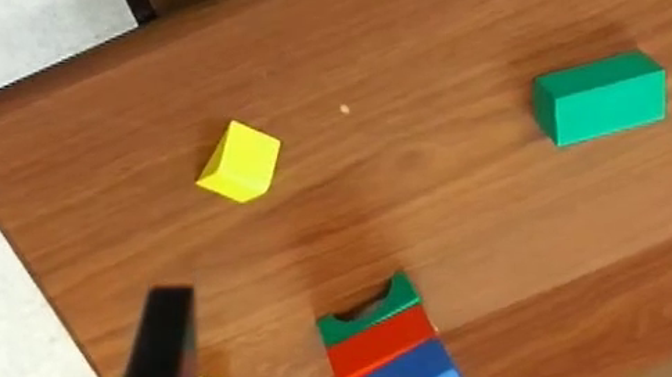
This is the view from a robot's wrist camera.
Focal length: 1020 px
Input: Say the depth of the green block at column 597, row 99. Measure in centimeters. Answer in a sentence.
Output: The camera is separated from the green block at column 597, row 99 by 52.8 cm.
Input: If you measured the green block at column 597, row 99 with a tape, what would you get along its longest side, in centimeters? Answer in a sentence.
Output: At its longest, the green block at column 597, row 99 measures roughly 6.9 cm.
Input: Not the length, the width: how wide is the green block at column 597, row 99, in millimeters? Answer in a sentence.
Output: The green block at column 597, row 99 measures 39 mm across.
